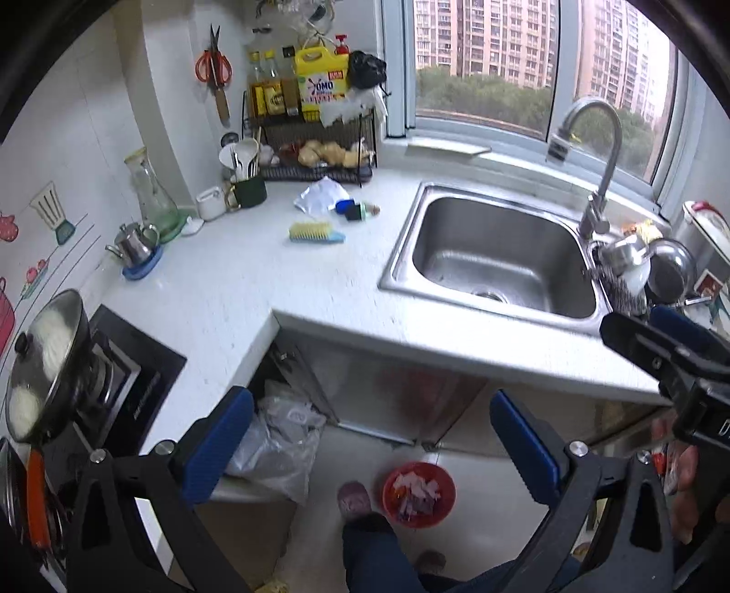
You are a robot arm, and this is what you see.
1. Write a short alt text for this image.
Wide-angle view of a small kitchen with a counter, a stove and a sink under a window.
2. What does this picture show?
A gripper camera looks down on a kitchen where a person stands by a white counter, with a covered pan on the stove at left, bottles on a rack at the back and apartment blocks outside.
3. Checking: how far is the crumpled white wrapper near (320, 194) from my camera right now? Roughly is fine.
0.63 metres.
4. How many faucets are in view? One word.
One
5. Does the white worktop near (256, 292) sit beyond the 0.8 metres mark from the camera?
Nope.
